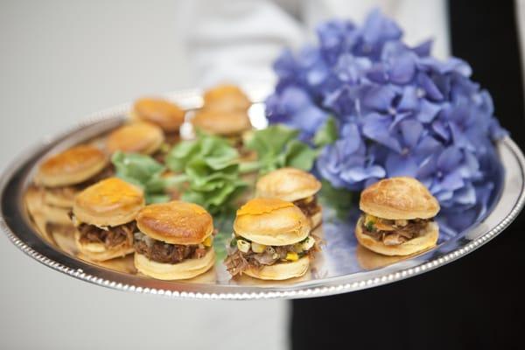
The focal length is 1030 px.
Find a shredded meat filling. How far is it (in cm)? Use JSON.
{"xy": [262, 258], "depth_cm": 65.4}
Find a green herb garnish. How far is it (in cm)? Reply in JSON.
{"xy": [208, 171], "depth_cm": 76.9}
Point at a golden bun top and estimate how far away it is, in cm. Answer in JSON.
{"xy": [399, 199], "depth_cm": 66.8}
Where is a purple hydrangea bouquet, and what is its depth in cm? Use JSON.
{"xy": [390, 112], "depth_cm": 72.3}
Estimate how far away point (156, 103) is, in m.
0.867
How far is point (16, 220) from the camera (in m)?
0.737
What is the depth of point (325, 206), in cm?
74.5
